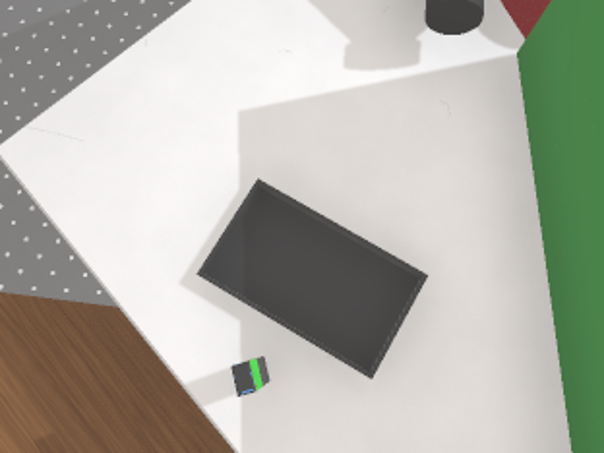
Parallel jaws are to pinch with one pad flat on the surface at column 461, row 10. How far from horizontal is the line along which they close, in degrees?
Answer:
1
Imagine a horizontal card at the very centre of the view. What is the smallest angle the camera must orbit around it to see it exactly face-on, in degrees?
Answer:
13
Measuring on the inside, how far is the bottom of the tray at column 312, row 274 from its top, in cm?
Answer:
0.8
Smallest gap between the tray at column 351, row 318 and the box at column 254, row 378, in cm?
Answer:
1.8
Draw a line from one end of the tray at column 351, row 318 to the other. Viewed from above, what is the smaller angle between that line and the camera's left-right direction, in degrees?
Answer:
31
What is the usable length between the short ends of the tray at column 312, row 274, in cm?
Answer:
9.9
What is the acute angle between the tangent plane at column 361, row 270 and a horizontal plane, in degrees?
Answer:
0
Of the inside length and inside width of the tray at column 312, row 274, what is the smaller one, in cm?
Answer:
5.5
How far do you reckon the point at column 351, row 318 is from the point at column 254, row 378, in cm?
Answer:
6.7
